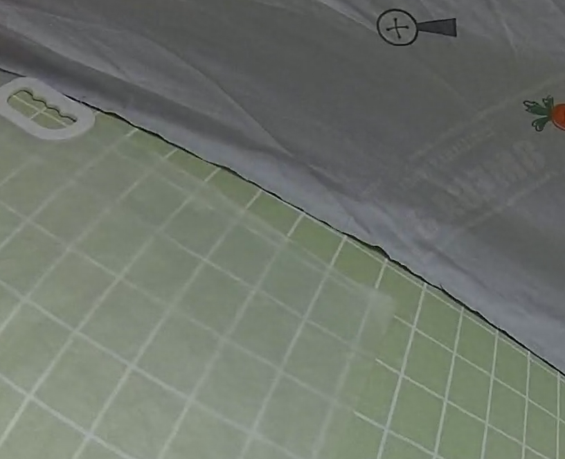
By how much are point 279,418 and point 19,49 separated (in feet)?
1.24

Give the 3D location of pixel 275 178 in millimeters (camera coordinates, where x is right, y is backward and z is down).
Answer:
(-6, -429, -43)

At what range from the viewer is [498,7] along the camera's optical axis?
0.31 m

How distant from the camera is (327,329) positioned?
13.75 inches

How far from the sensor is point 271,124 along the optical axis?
414mm

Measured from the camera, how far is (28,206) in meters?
0.33

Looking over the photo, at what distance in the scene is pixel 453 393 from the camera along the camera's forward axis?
353 millimetres

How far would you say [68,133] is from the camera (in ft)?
1.26

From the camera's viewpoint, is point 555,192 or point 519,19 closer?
point 519,19

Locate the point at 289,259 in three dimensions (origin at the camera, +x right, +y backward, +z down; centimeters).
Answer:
(0.5, -38.0, 2.2)

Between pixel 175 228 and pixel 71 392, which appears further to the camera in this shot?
pixel 175 228

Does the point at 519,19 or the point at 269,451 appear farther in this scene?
the point at 519,19

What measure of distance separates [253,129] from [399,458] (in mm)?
275

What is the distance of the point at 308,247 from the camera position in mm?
398

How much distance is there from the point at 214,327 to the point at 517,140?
26.0 cm

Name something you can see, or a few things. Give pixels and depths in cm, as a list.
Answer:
- white oval tag [41, 109]: 39.2 cm
- grey printed sheet [526, 92]: 33.8 cm
- mat [63, 334]: 27.4 cm

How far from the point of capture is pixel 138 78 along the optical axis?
40.6cm
